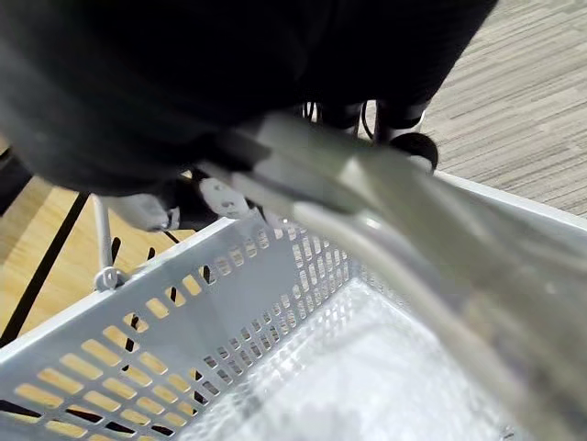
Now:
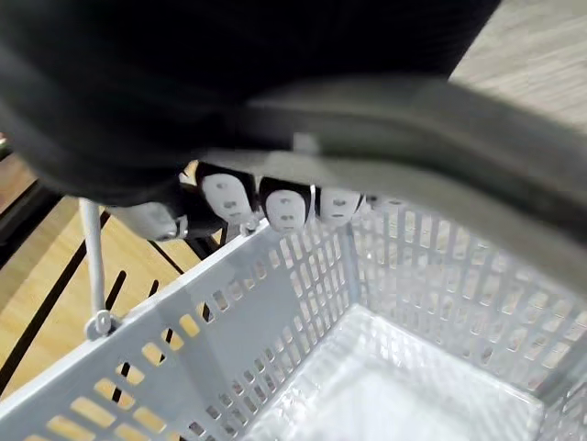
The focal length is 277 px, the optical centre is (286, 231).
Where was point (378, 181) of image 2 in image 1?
moved
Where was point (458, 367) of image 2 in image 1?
hidden
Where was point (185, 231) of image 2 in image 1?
on the gripper
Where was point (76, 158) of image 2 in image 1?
on the gripper
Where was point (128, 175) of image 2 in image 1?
on the gripper
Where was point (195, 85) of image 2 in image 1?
on the gripper
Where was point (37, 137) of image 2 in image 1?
on the gripper
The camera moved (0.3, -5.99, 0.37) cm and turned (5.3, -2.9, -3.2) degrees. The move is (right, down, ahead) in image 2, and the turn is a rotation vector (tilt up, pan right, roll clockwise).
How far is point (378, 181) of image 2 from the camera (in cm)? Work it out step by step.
In image 1: it moved, so can't triangulate
Depth ~ 6.0 cm
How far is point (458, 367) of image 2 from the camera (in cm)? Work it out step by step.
In image 1: hidden, so can't triangulate
Depth ~ 28.5 cm
